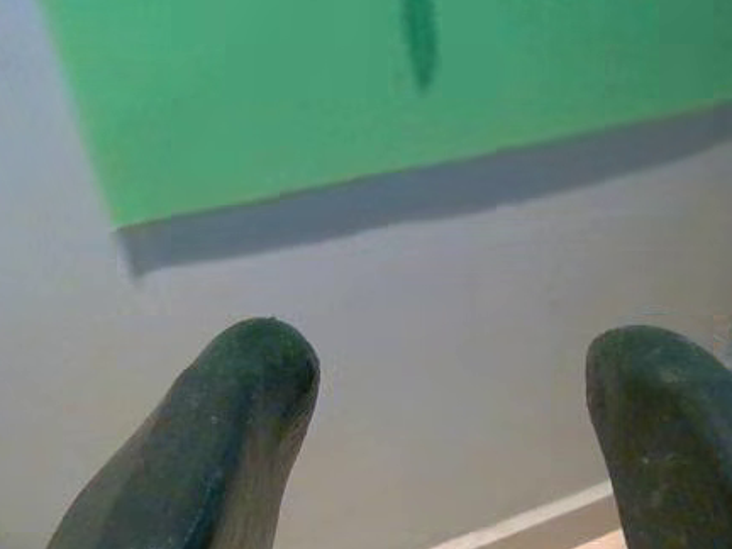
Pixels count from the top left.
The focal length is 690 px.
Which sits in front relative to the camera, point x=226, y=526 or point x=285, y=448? point x=226, y=526
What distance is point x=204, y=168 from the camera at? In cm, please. 46.9 cm
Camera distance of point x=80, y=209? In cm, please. 46.3 cm
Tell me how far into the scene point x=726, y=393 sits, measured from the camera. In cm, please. 7.2 cm
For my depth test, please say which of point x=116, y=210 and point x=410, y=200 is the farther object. point x=410, y=200
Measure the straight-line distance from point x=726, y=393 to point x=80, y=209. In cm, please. 45.5 cm
